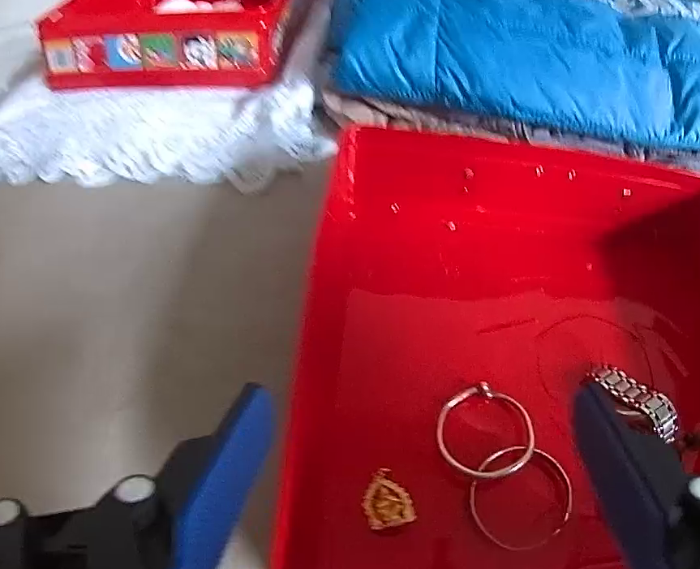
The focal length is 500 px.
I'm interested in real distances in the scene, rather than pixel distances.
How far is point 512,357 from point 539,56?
0.200 metres

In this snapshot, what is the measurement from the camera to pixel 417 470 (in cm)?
21.0

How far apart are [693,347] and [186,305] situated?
29.8 cm

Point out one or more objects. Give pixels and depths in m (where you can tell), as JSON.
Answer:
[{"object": "red tray", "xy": [503, 238], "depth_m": 0.300}, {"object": "small red box", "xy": [177, 17], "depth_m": 0.328}, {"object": "gold pendant", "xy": [389, 501], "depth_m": 0.200}, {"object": "white lace cloth", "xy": [137, 140]}]

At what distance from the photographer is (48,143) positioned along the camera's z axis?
325 mm

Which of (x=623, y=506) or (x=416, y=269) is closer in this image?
(x=623, y=506)

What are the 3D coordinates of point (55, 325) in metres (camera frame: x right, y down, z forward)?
(-0.171, 0.024, 0.251)

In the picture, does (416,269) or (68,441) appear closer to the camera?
(68,441)

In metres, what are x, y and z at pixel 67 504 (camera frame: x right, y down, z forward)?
(-0.136, 0.102, 0.190)

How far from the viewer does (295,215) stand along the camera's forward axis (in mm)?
308

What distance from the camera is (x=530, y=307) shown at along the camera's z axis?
0.268 meters

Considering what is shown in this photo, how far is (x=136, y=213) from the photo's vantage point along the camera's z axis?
307mm

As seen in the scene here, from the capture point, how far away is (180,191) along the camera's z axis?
321 mm

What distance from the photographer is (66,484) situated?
0.644ft

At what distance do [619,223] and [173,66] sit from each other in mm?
355

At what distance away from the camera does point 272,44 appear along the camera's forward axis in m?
0.352

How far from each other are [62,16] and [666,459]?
491 millimetres

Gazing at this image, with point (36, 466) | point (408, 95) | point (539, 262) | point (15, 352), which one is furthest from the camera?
point (408, 95)
